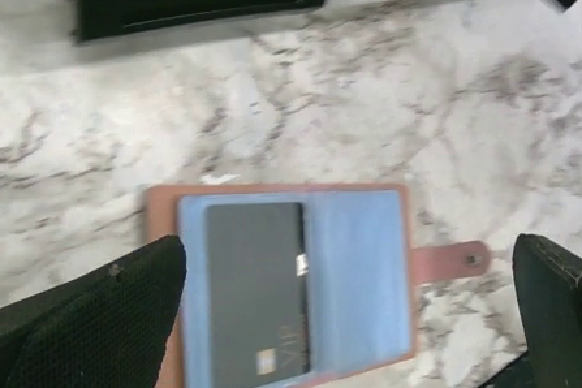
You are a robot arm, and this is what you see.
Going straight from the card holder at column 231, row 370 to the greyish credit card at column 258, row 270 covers 4.6 centimeters.
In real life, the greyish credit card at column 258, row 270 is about 8.4 centimeters long.
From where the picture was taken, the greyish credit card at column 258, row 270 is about 26.8 centimeters away.
